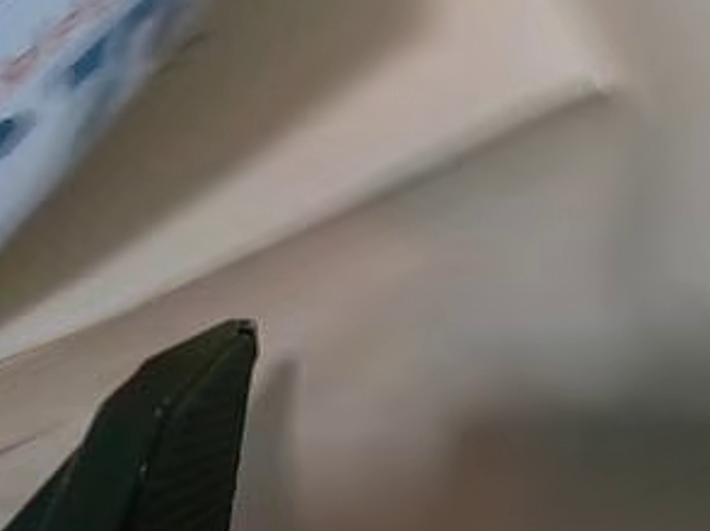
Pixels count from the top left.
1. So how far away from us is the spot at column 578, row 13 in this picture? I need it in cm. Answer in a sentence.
Along the camera's viewing axis, the spot at column 578, row 13 is 11.5 cm out.
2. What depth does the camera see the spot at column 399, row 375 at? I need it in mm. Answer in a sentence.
The z-distance from the camera to the spot at column 399, row 375 is 123 mm.
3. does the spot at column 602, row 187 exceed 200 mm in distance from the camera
no
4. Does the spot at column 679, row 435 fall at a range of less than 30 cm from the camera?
yes
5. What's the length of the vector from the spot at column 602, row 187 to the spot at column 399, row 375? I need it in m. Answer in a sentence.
The straight-line distance between the spot at column 602, row 187 and the spot at column 399, row 375 is 0.034 m.
